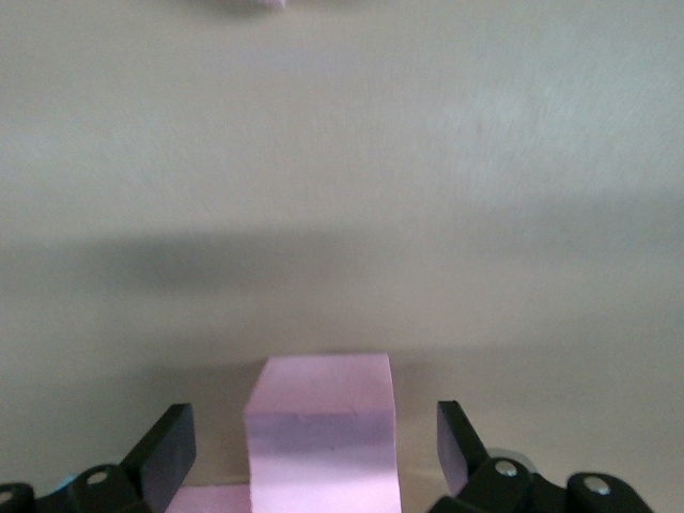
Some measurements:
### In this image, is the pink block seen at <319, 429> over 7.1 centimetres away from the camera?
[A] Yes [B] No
[A]

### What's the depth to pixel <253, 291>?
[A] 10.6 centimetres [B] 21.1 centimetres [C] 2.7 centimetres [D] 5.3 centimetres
[B]

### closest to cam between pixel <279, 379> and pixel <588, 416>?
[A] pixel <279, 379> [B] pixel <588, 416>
[A]

